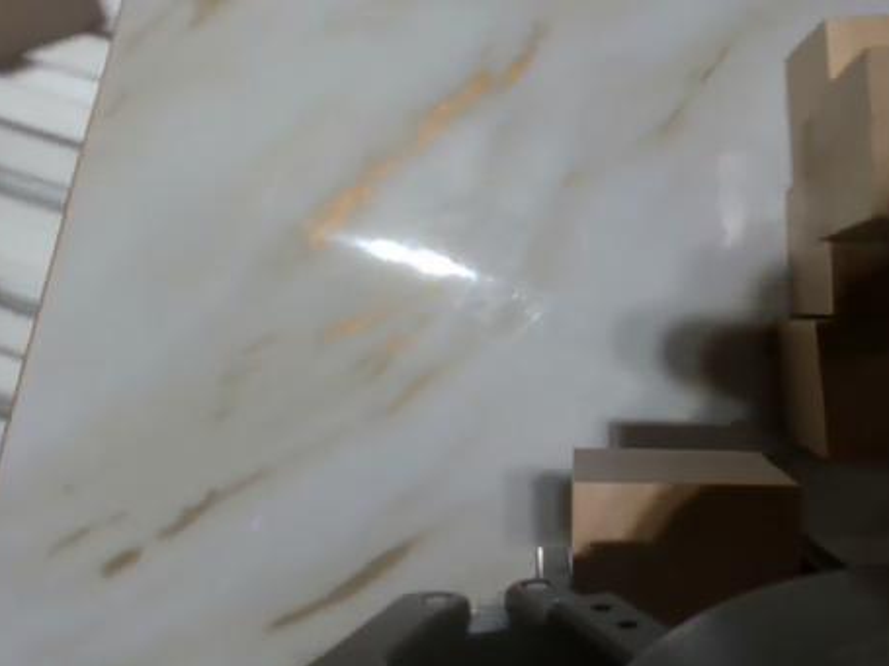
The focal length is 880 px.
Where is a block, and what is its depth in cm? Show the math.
Position in the image: (874, 372)
Edge pixels: (876, 319), (876, 459)
Size in the image = 459 − 319 = 140 px
Actual size ≈ 4.8 cm
Distance = focal length × actual size / size in the image = 880 × 4.8 / 140 = 30.2 cm
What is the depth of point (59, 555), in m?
0.364
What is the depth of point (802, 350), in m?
0.316
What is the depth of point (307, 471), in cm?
35.9
